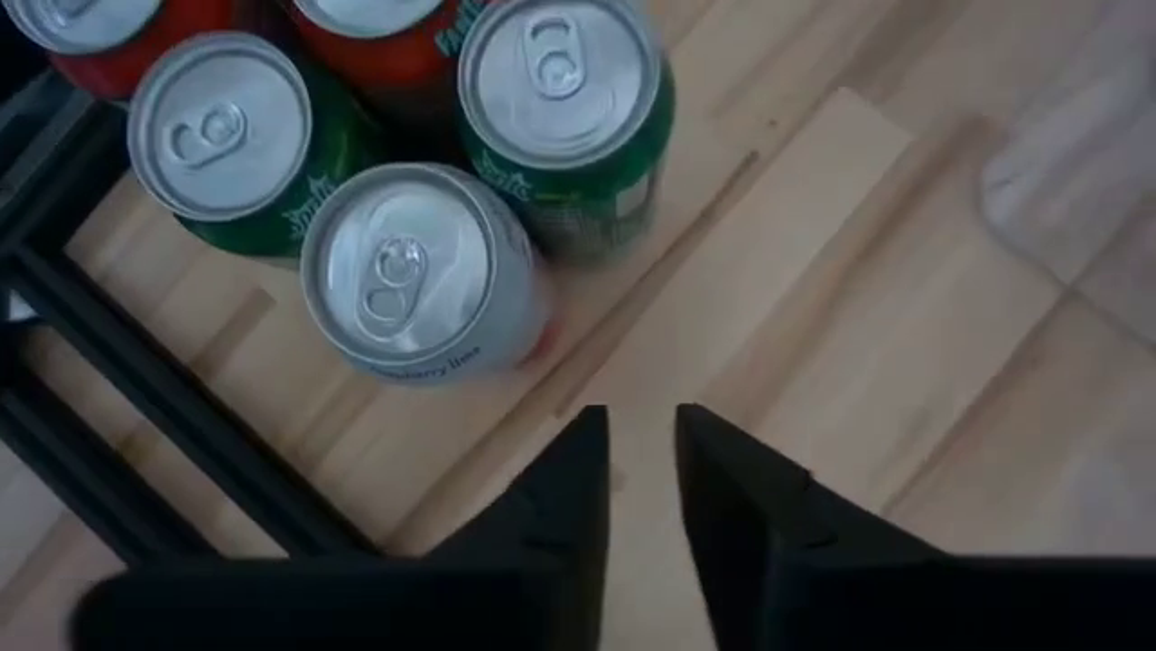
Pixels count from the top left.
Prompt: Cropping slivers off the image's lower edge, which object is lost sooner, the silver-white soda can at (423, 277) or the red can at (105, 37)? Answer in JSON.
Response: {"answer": "the silver-white soda can"}

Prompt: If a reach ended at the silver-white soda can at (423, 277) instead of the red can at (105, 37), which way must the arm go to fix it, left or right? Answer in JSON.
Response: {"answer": "left"}

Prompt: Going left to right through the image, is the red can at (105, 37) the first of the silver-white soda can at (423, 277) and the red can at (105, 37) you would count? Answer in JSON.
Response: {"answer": "yes"}

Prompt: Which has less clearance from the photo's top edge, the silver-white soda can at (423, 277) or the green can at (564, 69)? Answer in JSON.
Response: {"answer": "the green can"}

